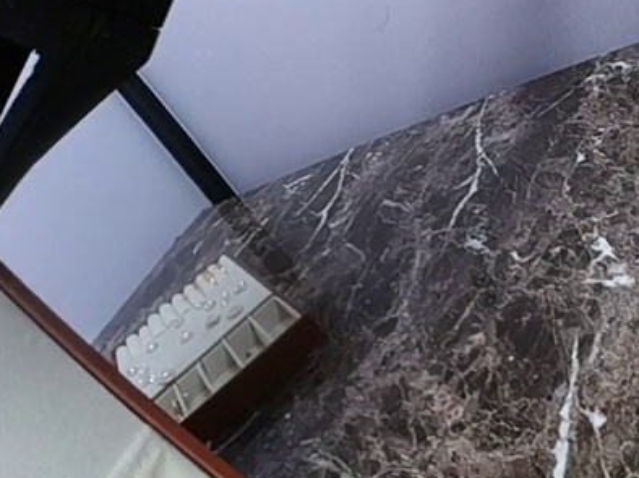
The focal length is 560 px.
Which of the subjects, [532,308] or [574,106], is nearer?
[532,308]

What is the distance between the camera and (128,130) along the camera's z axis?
2.630ft

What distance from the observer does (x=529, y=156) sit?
15.11 inches

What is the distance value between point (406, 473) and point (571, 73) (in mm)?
371

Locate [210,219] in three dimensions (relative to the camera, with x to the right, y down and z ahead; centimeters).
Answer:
(-15.2, -2.7, 76.2)

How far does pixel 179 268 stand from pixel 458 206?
1.289 feet

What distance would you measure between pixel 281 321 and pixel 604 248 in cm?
22.8

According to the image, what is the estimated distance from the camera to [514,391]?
235mm

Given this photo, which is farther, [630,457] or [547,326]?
[547,326]

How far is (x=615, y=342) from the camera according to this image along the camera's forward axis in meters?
0.220

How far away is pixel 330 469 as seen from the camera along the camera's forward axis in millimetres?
263

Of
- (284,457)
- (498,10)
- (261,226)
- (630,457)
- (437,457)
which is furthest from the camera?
(261,226)

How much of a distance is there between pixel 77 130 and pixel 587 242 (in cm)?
68.9

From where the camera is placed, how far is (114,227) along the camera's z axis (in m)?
0.748

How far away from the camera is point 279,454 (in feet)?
0.958

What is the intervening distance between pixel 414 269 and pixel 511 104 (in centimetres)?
20.4

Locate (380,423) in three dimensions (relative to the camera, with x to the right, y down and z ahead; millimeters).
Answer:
(32, 92, 269)

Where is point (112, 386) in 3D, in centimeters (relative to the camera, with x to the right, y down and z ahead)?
(-6.4, 4.6, 16.1)

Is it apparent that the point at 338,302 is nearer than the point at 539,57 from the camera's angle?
Yes

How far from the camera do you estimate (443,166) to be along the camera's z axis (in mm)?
455

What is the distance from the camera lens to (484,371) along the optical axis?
25.7 centimetres

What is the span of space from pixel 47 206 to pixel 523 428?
2.162 ft

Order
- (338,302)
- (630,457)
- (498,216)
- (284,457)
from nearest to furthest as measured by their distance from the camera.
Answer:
(630,457)
(284,457)
(498,216)
(338,302)
